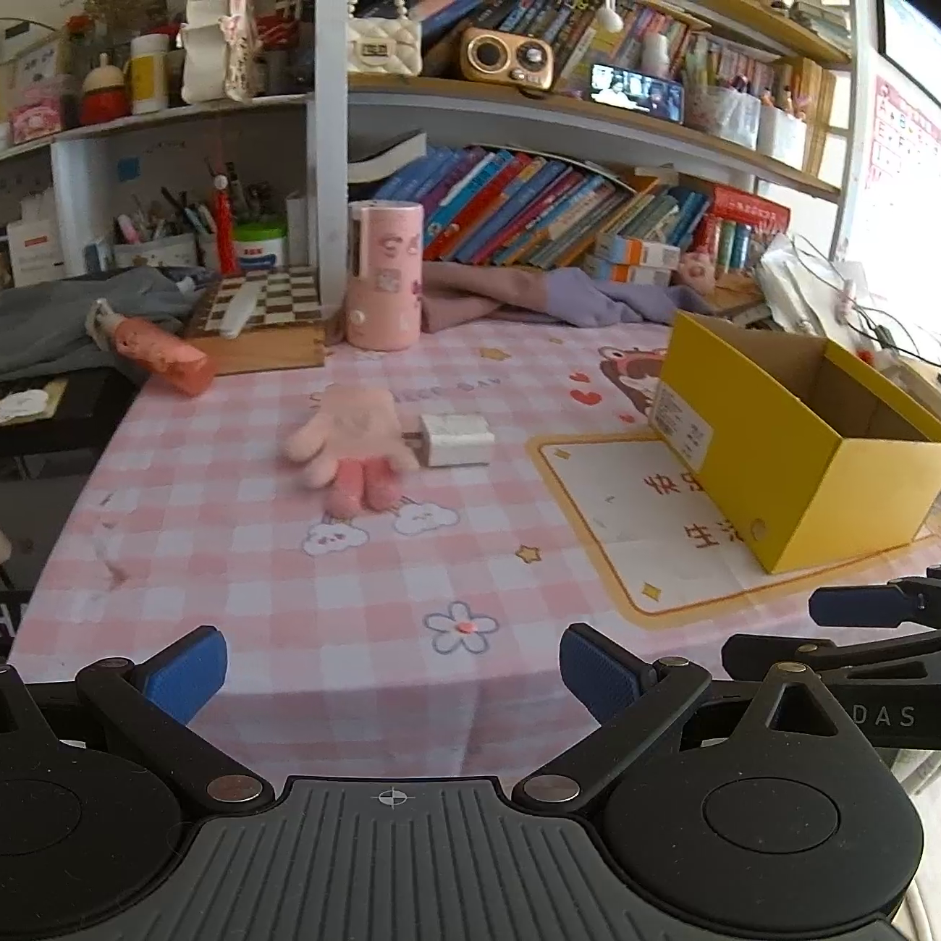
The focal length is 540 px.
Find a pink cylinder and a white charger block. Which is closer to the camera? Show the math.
Pink cylinder: pixel (383, 276), depth ≈ 52.5 cm
White charger block: pixel (455, 441), depth ≈ 39.1 cm
Comparison: 39.1 < 52.5
Answer: white charger block
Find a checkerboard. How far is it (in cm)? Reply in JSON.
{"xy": [266, 300], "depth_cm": 58.1}
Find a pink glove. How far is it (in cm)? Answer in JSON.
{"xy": [353, 449], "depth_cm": 39.5}
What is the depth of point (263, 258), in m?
0.715
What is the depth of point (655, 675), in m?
0.094
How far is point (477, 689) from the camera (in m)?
0.263
